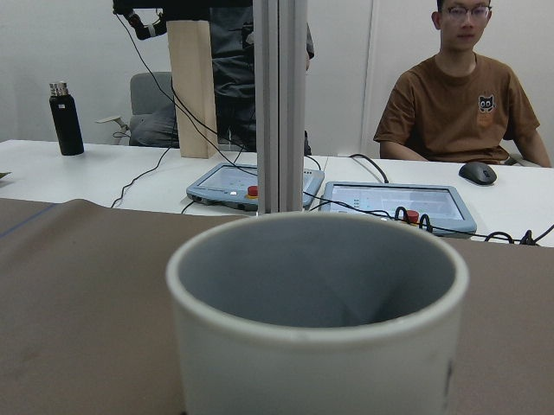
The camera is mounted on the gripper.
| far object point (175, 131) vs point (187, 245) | point (175, 131) |
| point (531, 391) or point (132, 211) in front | point (531, 391) |
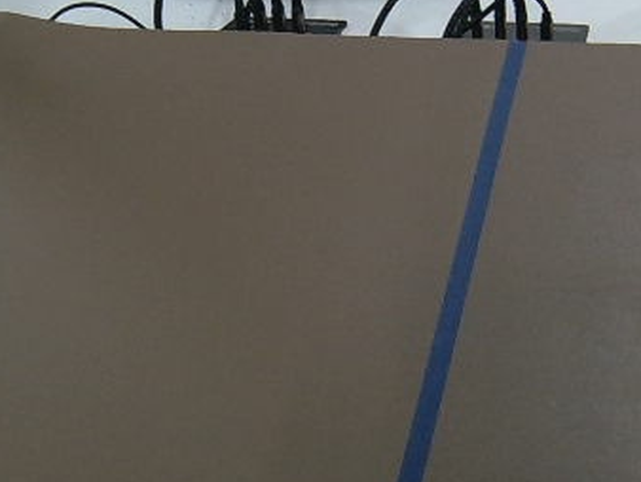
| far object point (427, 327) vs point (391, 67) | point (391, 67) |
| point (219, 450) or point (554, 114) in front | point (219, 450) |
